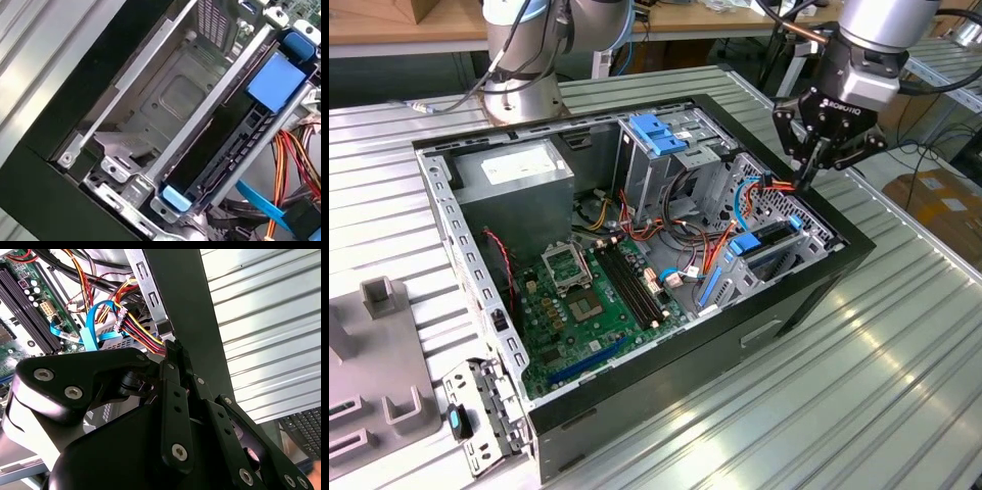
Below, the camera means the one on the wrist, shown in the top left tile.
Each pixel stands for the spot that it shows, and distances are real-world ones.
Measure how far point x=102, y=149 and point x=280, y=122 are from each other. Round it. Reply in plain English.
Taking depth into account, point x=102, y=149 and point x=280, y=122 are 0.10 meters apart.
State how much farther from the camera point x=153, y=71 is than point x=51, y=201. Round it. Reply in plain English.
Point x=153, y=71 is more remote from the camera than point x=51, y=201 by 0.16 meters.
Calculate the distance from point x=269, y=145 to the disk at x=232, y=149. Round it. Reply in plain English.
In the real scene, point x=269, y=145 and the disk at x=232, y=149 are separated by 0.16 meters, point to point.
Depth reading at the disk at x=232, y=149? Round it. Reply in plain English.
The disk at x=232, y=149 has a depth from the camera of 0.19 meters.
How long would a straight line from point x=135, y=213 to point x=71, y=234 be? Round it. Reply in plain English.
distance from point x=135, y=213 to point x=71, y=234 is roughly 0.03 meters
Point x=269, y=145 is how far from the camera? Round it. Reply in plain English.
From the lens, point x=269, y=145 is about 0.34 meters away.
